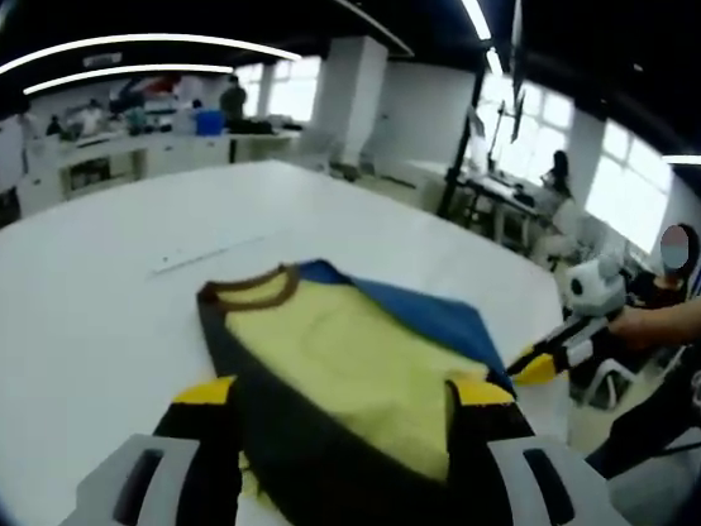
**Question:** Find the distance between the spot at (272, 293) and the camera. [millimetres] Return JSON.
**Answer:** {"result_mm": 326}

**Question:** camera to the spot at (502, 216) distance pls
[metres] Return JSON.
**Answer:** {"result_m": 1.983}

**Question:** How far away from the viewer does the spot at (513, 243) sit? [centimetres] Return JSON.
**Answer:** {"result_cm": 201.5}

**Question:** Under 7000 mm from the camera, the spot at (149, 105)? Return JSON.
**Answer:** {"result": true}

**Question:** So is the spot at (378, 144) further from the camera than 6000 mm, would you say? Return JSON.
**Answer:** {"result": false}

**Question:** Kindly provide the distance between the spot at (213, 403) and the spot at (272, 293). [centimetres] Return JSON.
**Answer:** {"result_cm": 25.5}

